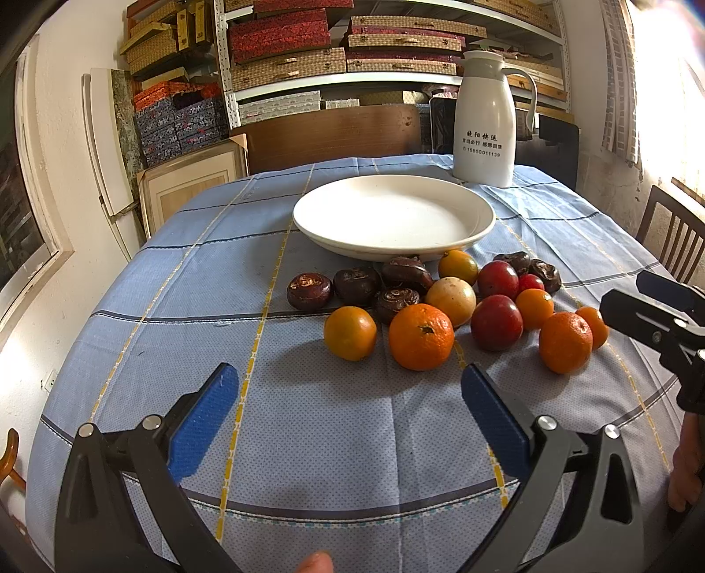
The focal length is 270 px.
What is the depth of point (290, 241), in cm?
34.1
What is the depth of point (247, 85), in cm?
90.8
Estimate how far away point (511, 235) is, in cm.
31.5
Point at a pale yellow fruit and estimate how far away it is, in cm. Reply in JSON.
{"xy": [451, 295], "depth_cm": 19.3}
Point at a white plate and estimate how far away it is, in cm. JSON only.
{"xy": [370, 217], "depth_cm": 35.7}
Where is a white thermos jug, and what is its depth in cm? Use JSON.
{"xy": [485, 120], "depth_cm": 39.8}
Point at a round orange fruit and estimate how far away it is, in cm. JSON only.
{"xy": [422, 337], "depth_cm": 15.9}
